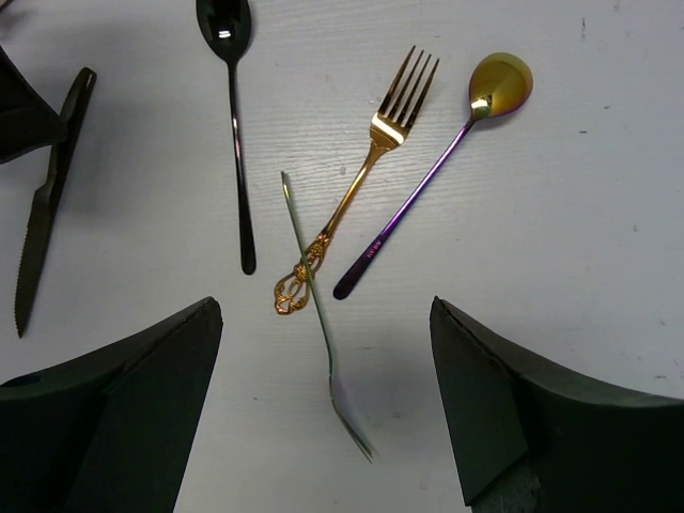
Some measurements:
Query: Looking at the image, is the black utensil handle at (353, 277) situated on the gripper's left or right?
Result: right
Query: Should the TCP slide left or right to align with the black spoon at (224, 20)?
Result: left
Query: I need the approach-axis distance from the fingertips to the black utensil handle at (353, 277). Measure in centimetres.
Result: 9.8 cm
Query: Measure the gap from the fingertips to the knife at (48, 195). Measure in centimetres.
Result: 29.2 cm
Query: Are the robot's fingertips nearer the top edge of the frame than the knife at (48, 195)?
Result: no
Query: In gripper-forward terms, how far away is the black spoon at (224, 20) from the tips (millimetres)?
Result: 230 mm
